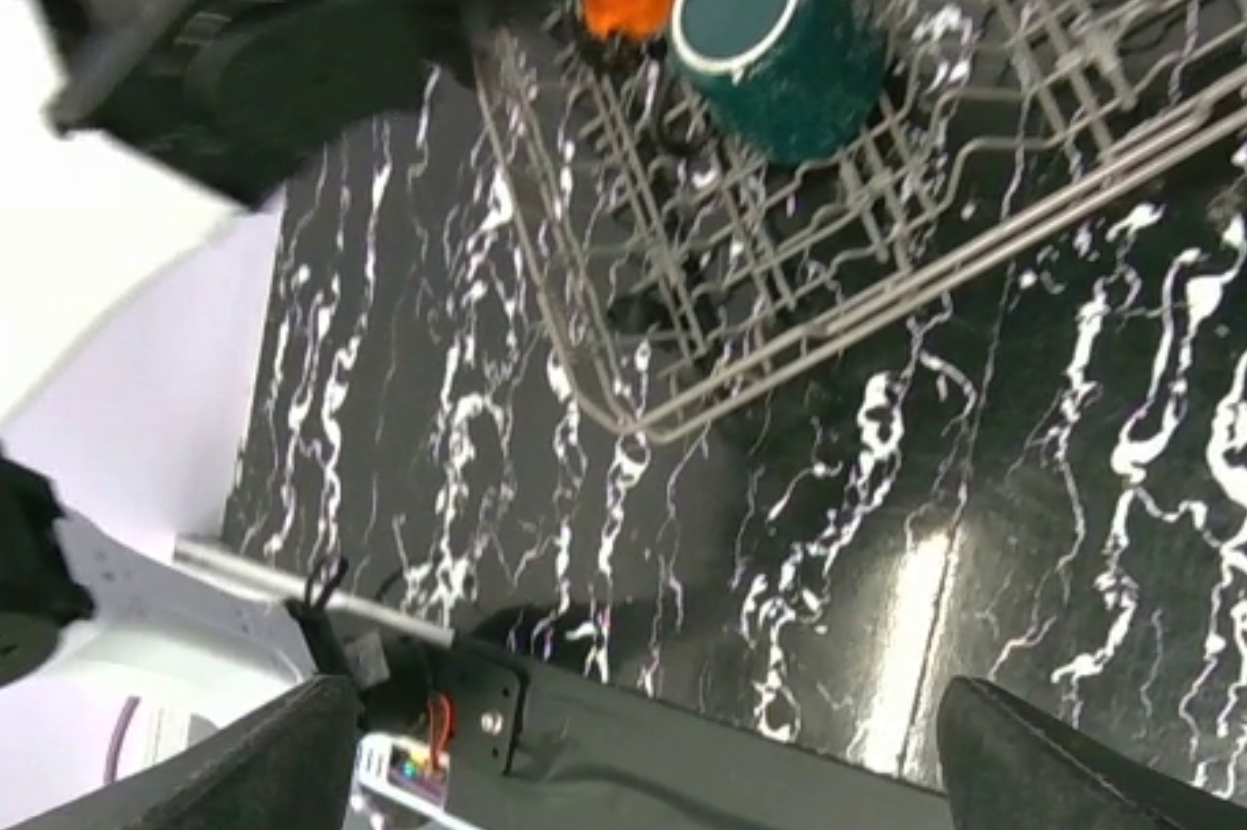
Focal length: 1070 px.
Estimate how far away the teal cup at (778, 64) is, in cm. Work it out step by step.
Real size: about 11.2 cm
Edges: (673, 12), (870, 111)
Apparent size = sqrt((870 - 673)^2 + (111 - 12)^2) = 220 px
Depth = focal length * real size / apparent size = 1070 * 11.2 / 220 = 54.5 cm
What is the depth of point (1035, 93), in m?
0.516
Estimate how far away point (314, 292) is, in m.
0.822
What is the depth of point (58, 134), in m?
0.244
